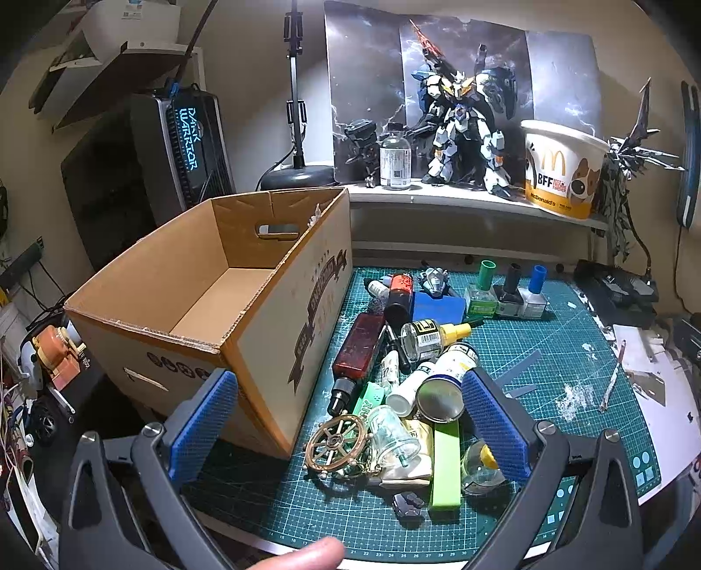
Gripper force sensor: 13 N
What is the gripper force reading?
13 N
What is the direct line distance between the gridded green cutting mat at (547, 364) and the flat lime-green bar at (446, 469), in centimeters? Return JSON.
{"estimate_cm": 21.2}
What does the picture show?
A two-jawed gripper faces a cluttered hobby desk with an open box, a pile of bottles and small items, and a robot model on a shelf behind.
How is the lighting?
Indoor and fairly dim
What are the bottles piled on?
They are on a green cutting mat with grid lines.
